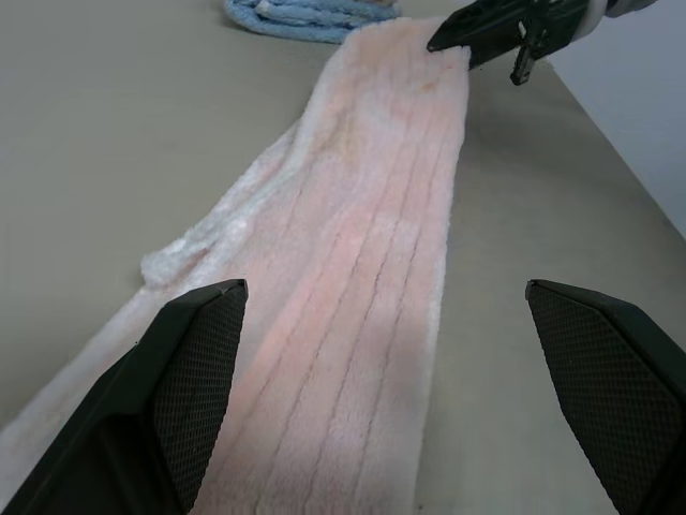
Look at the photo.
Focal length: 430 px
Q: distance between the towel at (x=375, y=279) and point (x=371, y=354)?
Straight line: 34 mm.
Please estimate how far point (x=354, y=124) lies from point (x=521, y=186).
~113 mm
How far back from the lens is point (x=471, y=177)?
263 mm.
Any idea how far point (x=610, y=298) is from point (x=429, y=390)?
83 mm or so.
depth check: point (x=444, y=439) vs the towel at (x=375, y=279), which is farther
The towel at (x=375, y=279), I'd say.
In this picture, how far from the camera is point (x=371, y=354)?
152 mm from the camera.
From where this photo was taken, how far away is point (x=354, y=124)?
I'd say 247 mm.
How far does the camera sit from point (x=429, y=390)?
Close to 151 mm.
